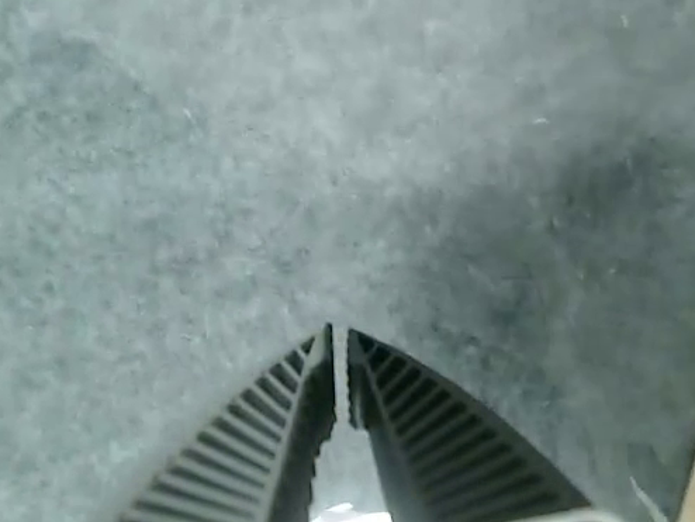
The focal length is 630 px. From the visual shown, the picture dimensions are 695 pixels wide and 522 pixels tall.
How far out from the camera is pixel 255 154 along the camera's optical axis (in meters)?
0.185

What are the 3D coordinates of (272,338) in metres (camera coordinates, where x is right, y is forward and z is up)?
(-0.021, 0.179, -0.022)

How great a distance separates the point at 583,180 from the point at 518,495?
10.1 cm

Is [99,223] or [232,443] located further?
[99,223]

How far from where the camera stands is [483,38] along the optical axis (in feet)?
0.563

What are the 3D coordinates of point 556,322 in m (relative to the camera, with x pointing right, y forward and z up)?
(0.054, 0.161, -0.016)

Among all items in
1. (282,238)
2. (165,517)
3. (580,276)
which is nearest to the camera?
(165,517)

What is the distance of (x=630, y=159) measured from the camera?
0.159m

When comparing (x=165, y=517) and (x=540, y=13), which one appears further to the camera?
(x=540, y=13)

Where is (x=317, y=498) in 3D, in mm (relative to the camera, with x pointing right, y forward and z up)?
(-8, 171, -63)

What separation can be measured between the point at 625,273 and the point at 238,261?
0.105 metres

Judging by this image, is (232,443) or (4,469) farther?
(4,469)

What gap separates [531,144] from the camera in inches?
6.54

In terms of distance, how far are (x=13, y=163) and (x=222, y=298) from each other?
83 mm

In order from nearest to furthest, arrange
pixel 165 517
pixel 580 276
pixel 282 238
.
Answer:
pixel 165 517 < pixel 580 276 < pixel 282 238

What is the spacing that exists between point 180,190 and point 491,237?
0.301 ft

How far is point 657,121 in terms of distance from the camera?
0.159 metres

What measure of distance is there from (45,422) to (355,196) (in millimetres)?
113

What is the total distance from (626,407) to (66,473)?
0.513ft

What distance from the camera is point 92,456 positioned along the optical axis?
19.0 cm

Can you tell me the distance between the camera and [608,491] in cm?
15.4

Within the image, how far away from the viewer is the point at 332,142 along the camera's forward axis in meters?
0.180

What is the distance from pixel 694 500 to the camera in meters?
0.148
